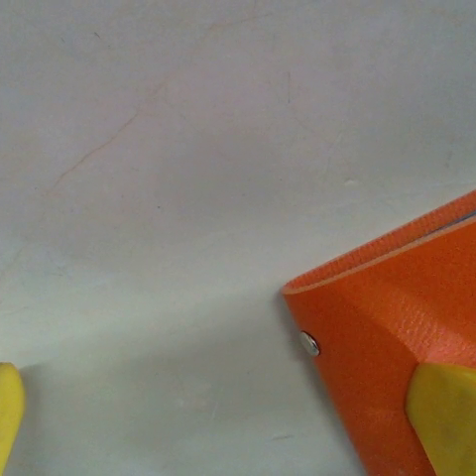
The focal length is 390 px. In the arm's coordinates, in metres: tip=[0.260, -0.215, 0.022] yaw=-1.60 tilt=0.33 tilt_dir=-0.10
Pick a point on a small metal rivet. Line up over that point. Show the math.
Small metal rivet: at (309, 344)
Spot straight below the gripper: (215, 368)
Gap right in the image ≈ 0.023 m
Gap up in the image ≈ 0.008 m
Image right, in the arm's axes = (cos(yaw), sin(yaw)) = (cos(-1.60), sin(-1.60)) = (-0.029, -1.000)
Image up, in the arm's axes = (-sin(yaw), cos(yaw)) = (1.000, -0.029)
Move = gap right * image right + gap up * image up = 0.023 * (-0.029, -1.000) + 0.008 * (1.000, -0.029) = (0.007, -0.023) m
Target = tip + move = (0.260, -0.215) + (0.007, -0.023) = (0.267, -0.238) m
Length of the move = sqrt(0.007^2 + (-0.023)^2) = 0.024 m
Lined up already (within 0.02 m)? 0.024 >= 0.02, so no
